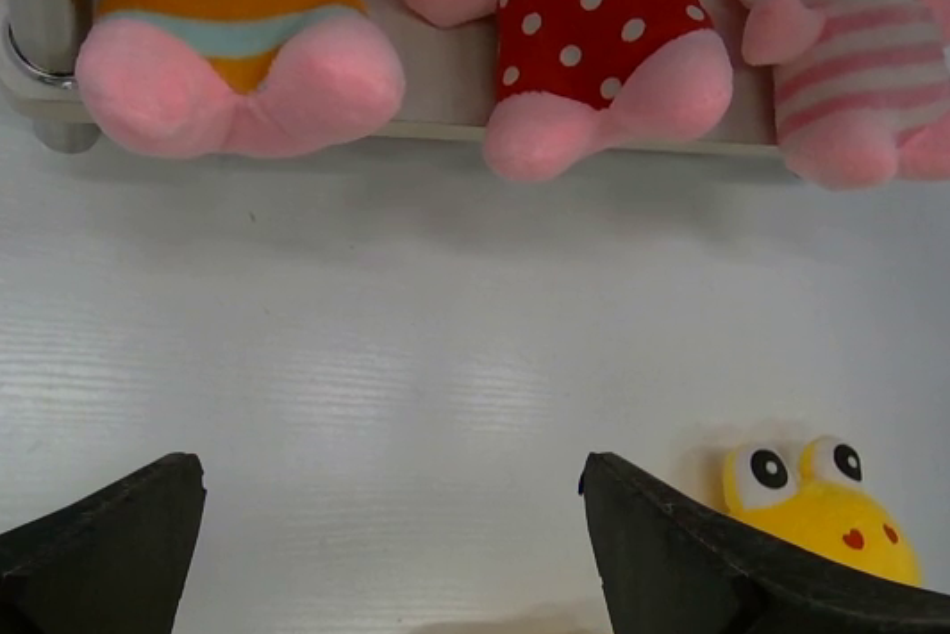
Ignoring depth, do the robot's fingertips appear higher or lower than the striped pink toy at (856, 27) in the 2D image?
Lower
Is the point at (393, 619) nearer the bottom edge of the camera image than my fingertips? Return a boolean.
True
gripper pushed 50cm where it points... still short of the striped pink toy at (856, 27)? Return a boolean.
False
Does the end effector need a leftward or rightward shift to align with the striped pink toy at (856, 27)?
Right
